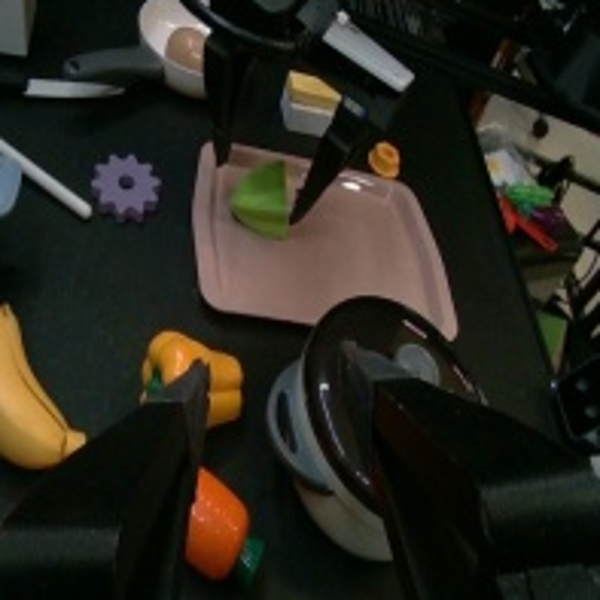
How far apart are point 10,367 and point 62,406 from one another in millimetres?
37

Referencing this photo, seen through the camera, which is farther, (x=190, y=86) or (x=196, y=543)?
(x=190, y=86)

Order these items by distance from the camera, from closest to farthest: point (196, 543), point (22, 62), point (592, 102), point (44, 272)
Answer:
1. point (196, 543)
2. point (44, 272)
3. point (22, 62)
4. point (592, 102)

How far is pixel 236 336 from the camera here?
1.086 feet

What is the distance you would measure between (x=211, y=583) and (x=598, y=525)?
21.7 cm

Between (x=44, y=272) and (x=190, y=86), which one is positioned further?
(x=190, y=86)

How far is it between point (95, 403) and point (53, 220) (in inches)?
4.51

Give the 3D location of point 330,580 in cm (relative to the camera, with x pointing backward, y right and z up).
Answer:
(-27.4, 1.7, -12.0)

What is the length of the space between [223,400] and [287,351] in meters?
0.072

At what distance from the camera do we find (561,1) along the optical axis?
574mm

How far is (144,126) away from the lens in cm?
40.2

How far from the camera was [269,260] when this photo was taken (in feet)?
1.215

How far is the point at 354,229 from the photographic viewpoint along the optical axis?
420 millimetres

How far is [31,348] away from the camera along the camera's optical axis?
0.913ft

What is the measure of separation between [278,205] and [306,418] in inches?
5.85

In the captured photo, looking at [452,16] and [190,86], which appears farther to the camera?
[452,16]

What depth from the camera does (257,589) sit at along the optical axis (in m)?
0.258

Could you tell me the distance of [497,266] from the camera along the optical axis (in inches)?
18.29

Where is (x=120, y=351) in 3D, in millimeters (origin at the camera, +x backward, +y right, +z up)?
(-296, -114, -25)

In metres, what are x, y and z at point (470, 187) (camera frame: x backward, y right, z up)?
(-0.515, 0.178, 0.089)

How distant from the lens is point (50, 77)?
0.396 meters

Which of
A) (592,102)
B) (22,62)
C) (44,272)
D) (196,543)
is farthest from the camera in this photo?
(592,102)

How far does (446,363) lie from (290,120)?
0.250 meters
